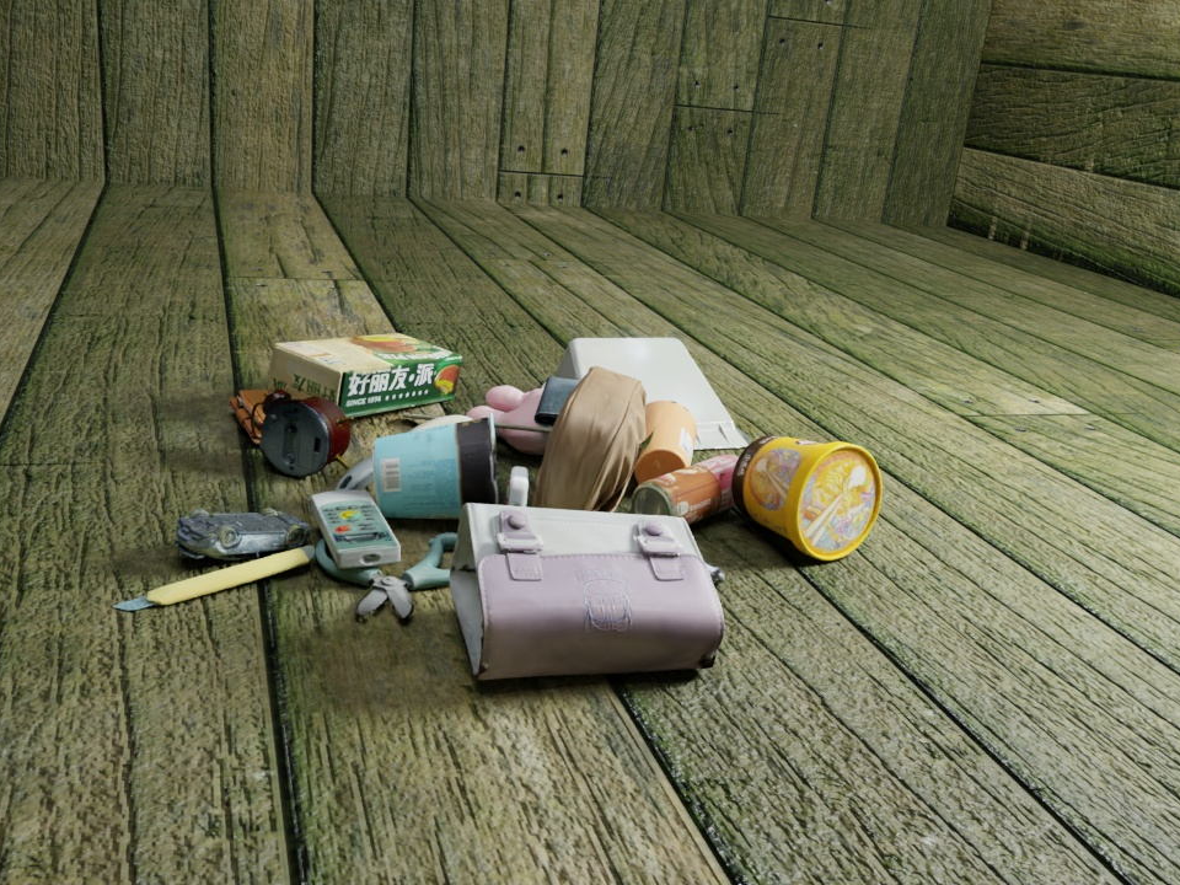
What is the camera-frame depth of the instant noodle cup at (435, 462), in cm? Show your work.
Edges: (373, 467), (496, 467)
True span across the view ≈ 12.1 cm
Span in pixels = 496 − 373 = 123 px
Focal length ≈ 1130 px
Depth = focal length × true span ÷ span in pixels = 1130 × 12.1 ÷ 123 = 111.2 cm
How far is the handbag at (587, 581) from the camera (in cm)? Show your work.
Edges: (449, 591), (717, 591)
True span across the view ≈ 21.5 cm
Span in pixels = 717 − 449 = 268 px
Depth = focal length × true span ÷ span in pixels = 1130 × 21.5 ÷ 268 = 90.7 cm
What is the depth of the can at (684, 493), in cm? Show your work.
Edges: (629, 510), (734, 471)
True span across the view ≈ 11.7 cm
Span in pixels = √((734 − 629)² + (510 − 471)²) = 112 px
Depth = focal length × true span ÷ span in pixels = 1130 × 11.7 ÷ 112 = 118.0 cm
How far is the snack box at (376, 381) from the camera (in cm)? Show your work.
Edges: (267, 384), (460, 367)
True span across the view ≈ 23.9 cm
Span in pixels = √((460 − 267)² + (384 − 367)²) = 194 px
Depth = focal length × true span ÷ span in pixels = 1130 × 23.9 ÷ 194 = 139.2 cm
